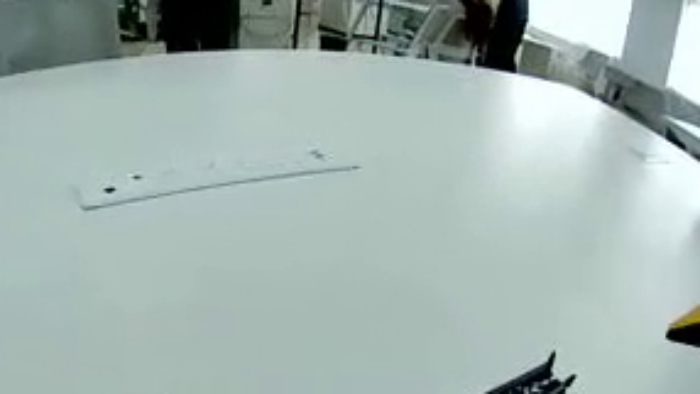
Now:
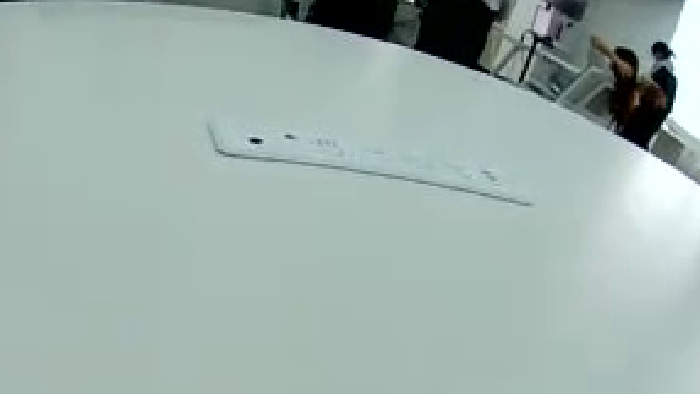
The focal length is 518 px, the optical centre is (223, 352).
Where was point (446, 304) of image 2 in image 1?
[283, 276]
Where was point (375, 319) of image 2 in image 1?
[224, 304]
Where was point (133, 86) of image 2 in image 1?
[7, 169]
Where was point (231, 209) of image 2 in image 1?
[102, 253]
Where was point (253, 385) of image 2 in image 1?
[139, 375]
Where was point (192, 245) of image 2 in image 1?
[78, 290]
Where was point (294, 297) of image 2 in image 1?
[160, 306]
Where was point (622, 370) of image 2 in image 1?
[459, 281]
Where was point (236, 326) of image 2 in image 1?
[120, 339]
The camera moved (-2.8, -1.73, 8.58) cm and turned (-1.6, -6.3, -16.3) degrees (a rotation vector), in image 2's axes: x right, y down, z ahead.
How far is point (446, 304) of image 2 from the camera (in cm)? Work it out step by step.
In image 1: (283, 276)
Lens distortion: too large to triangulate
Estimated depth ≈ 27.0 cm
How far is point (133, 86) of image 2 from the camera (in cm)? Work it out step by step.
In image 1: (7, 169)
Lens distortion: too large to triangulate
Estimated depth ≈ 41.6 cm
